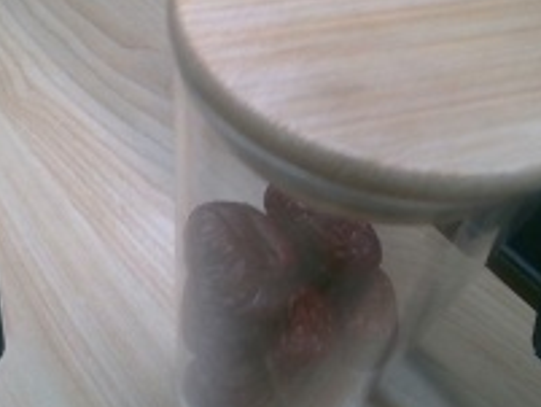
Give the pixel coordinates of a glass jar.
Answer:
(343, 211)

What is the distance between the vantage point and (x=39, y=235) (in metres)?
0.255

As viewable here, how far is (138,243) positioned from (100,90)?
0.336 ft

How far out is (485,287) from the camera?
0.877ft

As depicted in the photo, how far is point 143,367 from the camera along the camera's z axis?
0.226 m

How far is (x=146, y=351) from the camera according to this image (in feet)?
0.755

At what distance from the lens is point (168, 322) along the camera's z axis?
239 mm

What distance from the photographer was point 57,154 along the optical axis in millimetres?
283

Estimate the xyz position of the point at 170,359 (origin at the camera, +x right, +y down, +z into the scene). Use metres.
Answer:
(-0.040, 0.062, 0.230)

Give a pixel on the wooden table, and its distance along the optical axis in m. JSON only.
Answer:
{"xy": [47, 146], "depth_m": 0.285}

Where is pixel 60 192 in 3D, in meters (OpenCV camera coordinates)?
(-0.100, -0.005, 0.270)

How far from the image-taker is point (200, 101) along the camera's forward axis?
0.094 metres

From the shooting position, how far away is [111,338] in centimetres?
23.1

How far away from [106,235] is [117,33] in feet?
0.469
